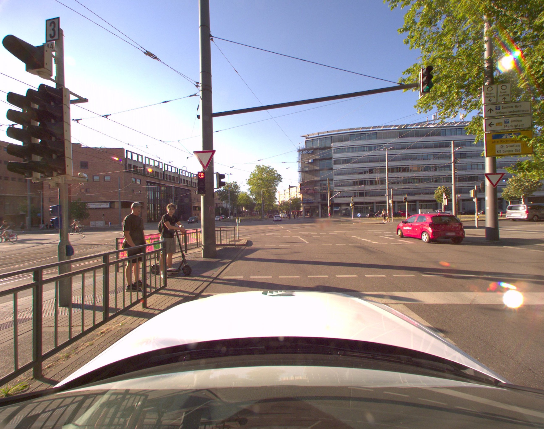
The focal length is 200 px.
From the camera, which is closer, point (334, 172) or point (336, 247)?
point (336, 247)

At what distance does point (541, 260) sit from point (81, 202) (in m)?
74.1

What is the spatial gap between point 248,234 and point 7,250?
14256mm

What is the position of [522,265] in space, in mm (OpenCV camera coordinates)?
(6929, 1451, 5729)

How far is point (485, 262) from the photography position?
6062 mm

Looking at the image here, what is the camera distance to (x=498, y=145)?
1001 centimetres

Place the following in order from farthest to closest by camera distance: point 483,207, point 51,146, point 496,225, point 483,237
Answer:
point 483,207, point 496,225, point 483,237, point 51,146

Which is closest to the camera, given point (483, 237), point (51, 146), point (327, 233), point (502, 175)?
point (51, 146)

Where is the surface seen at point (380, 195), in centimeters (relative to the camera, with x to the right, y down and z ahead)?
(2993, -510, 5820)

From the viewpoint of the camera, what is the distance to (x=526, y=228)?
47.4 feet

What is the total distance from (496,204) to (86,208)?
115 m

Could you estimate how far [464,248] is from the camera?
8.41m

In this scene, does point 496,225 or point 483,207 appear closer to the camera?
point 496,225

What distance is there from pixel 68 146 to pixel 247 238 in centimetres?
1079

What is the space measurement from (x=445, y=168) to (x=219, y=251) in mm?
70938

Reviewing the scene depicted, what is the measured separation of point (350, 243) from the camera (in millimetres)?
10158

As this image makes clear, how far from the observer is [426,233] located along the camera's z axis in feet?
32.8

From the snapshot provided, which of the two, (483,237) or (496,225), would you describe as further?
(496,225)

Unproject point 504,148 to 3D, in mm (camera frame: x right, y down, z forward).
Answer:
(11217, -3150, 9994)

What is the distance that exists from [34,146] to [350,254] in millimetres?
8430

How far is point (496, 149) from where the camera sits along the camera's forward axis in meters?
10.0

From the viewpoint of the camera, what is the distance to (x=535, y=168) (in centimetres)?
1072

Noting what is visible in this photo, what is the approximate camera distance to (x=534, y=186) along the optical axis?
84.7 ft
